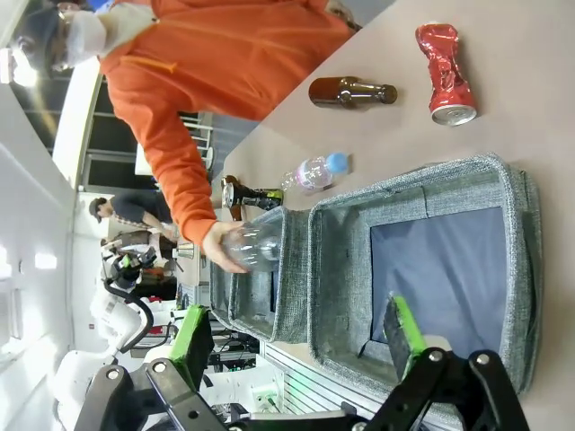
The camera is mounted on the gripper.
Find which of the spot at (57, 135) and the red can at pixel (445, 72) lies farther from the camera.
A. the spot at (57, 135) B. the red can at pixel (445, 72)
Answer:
A. the spot at (57, 135)
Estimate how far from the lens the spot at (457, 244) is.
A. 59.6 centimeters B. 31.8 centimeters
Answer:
B. 31.8 centimeters
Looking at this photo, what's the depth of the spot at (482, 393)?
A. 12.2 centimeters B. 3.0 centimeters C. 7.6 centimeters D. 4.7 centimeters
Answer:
C. 7.6 centimeters
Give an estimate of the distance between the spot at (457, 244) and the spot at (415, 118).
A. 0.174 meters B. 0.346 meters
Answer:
A. 0.174 meters
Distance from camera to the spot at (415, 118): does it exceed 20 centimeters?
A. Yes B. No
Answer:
A. Yes
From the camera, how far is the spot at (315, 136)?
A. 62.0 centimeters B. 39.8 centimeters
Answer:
A. 62.0 centimeters
